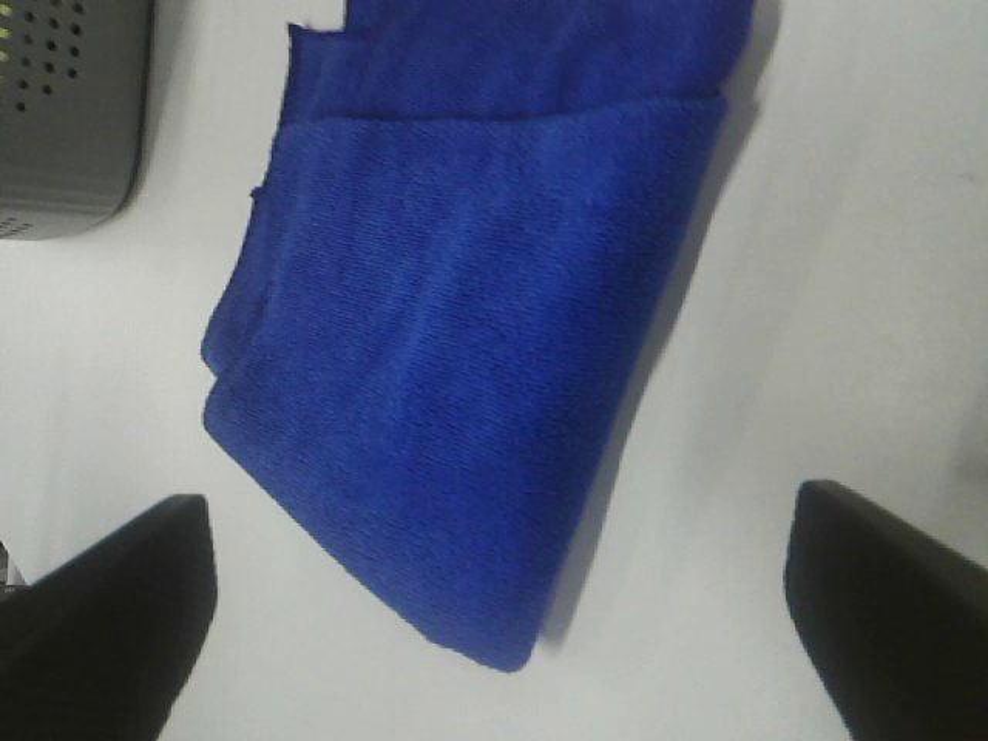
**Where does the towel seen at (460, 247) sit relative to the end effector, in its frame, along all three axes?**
left: 1 cm, then up: 2 cm, then forward: 10 cm

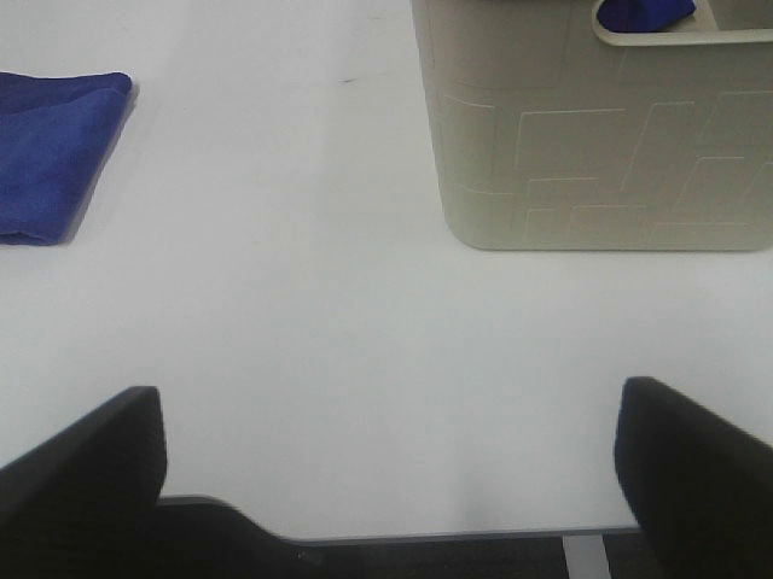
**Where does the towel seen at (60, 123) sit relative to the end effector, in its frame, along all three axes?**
left: 24 cm, then up: 1 cm, then forward: 38 cm

